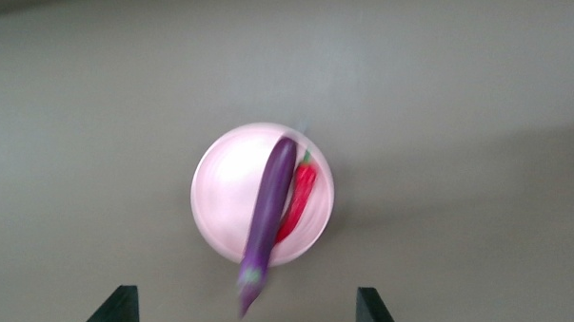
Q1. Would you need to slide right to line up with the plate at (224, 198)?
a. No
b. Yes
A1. a.

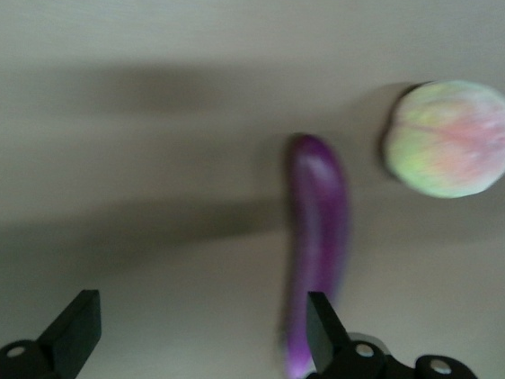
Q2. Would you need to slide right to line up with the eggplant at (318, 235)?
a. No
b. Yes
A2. b.

